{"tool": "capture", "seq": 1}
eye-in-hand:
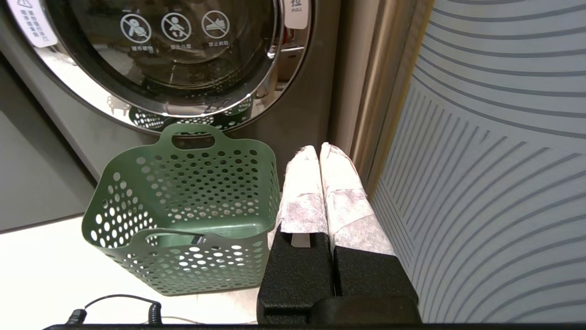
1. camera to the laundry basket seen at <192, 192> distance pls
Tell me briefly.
Approximately 80.4 cm.
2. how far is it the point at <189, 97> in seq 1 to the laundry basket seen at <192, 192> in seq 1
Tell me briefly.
26.5 cm or so.
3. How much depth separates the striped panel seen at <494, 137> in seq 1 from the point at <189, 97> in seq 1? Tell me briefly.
43.4 cm, approximately.
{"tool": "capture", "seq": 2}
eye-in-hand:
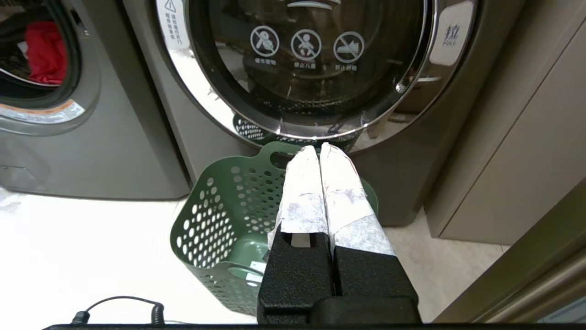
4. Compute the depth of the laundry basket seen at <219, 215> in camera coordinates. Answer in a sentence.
I'd say 73.2 cm.
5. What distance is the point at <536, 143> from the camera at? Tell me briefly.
57.7 cm.
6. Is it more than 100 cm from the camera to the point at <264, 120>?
No.
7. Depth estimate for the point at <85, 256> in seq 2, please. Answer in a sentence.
The depth is 83.0 cm.
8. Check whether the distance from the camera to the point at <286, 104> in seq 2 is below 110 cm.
Yes.
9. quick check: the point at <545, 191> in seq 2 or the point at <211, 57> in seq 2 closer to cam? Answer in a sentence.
Pretty sure it's the point at <211, 57> in seq 2.
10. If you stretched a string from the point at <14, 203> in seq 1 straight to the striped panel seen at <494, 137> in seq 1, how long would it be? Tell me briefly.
109.5 cm or so.
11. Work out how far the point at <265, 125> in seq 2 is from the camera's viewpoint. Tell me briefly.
Roughly 62.3 cm.
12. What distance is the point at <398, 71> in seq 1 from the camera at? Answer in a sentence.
It's about 35.2 cm away.
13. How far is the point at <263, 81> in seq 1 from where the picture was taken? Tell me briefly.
Estimated at 66.1 cm.
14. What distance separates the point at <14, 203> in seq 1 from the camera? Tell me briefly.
About 80.4 cm.
